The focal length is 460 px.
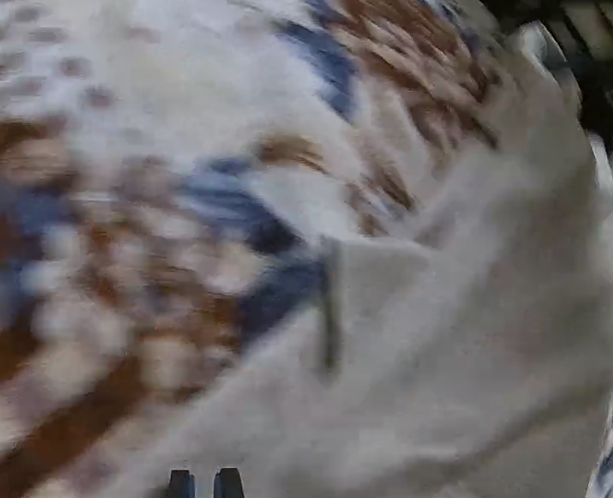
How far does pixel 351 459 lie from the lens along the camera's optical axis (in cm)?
13.5

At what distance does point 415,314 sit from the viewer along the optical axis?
0.556 feet

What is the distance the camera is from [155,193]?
0.147 m

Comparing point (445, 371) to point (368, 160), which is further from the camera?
point (368, 160)

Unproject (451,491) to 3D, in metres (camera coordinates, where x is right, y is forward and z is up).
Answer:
(0.058, 0.148, -0.084)

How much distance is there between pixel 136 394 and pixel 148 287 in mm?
33

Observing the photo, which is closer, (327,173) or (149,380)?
(149,380)

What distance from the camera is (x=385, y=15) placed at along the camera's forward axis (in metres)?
0.271

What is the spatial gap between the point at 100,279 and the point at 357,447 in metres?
0.096

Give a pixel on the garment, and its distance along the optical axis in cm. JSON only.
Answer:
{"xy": [454, 378], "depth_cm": 16.5}

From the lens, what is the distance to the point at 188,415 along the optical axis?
0.408ft

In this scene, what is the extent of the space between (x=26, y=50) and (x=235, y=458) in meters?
0.166

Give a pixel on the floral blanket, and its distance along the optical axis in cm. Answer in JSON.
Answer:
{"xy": [116, 40], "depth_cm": 16.5}

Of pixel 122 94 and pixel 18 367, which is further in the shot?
pixel 122 94

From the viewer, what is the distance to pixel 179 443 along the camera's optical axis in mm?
118

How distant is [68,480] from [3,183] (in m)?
0.095

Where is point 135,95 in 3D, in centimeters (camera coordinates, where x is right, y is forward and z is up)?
(-5.9, 15.8, 6.0)

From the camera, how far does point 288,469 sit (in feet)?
0.413

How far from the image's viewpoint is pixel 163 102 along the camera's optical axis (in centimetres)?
16.3
